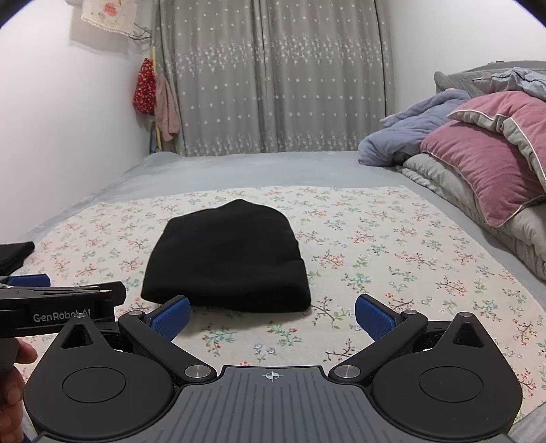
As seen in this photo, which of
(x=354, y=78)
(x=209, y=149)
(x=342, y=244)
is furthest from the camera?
(x=209, y=149)

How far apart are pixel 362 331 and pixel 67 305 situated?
0.879 ft

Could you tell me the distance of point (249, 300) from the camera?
26.6 centimetres

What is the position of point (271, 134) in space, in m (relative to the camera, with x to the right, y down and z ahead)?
(-0.043, -0.936, 2.238)

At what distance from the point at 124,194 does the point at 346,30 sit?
234.5 centimetres

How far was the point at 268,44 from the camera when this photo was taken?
1.86 metres

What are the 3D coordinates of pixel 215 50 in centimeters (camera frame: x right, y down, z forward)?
(-57.6, -177.0, 193.4)

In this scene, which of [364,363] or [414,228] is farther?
[414,228]

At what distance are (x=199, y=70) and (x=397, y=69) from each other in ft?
6.15

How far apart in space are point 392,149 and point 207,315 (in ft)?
2.98

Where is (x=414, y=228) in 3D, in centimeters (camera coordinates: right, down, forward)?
(26.9, -1.4, 44.8)

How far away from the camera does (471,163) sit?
38.5 cm

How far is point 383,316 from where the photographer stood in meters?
0.10

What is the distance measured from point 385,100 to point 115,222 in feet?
7.86

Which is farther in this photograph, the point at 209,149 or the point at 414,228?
the point at 209,149

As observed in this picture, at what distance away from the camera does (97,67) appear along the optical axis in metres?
1.37

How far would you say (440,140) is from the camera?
0.54m

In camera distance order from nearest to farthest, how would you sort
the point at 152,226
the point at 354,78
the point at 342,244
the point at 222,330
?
the point at 222,330, the point at 342,244, the point at 152,226, the point at 354,78

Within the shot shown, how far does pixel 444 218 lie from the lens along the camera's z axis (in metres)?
0.47

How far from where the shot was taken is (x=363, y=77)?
195.2cm

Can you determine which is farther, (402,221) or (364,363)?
(402,221)

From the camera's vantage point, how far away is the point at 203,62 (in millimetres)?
1994

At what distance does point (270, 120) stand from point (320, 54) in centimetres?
82.3
